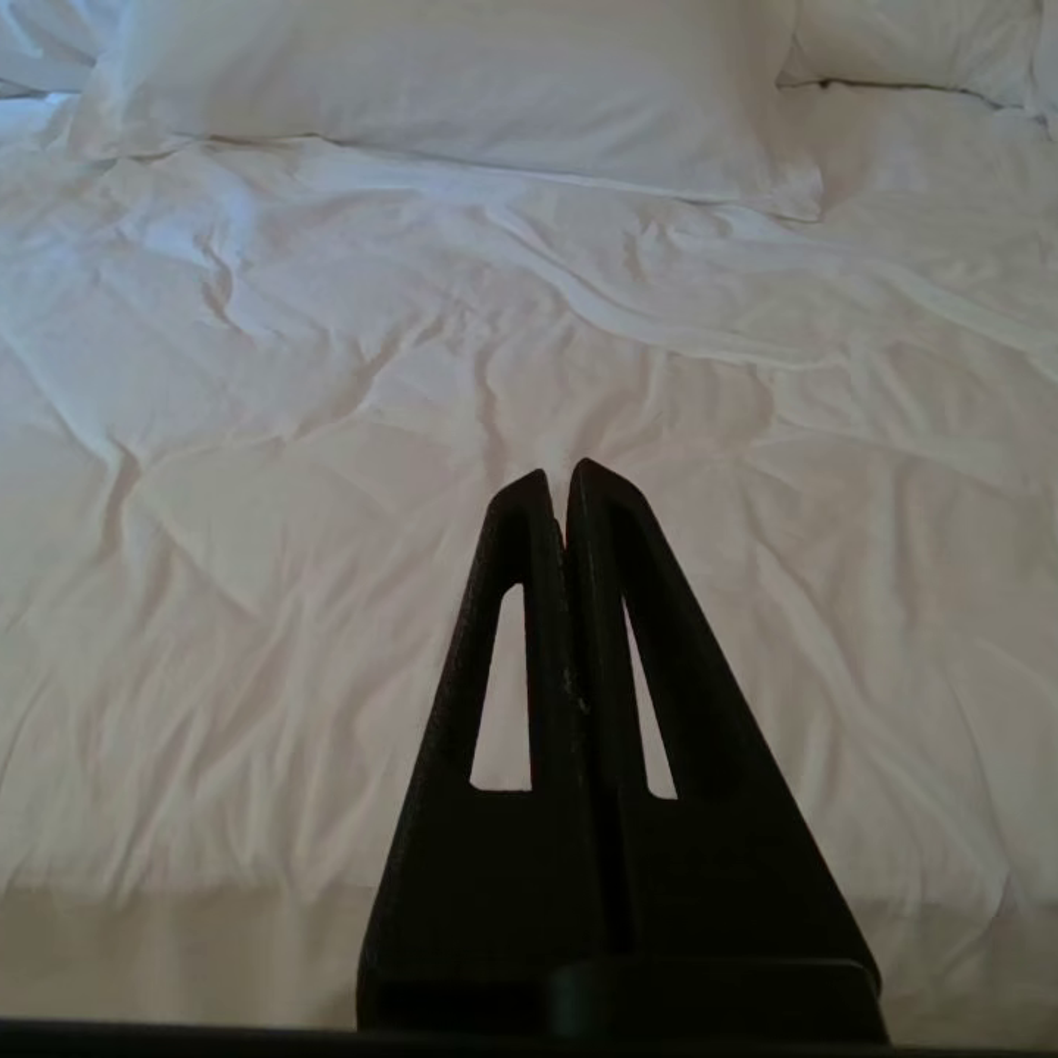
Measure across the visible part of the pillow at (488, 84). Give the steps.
Actual size ≈ 73.8 cm
Endpoints: (107, 52), (775, 109)
Apparent size = √((775 - 107)² + (109 - 52)²) = 670 px
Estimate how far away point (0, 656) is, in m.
0.526
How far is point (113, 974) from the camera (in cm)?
49.5
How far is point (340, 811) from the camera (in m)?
0.469
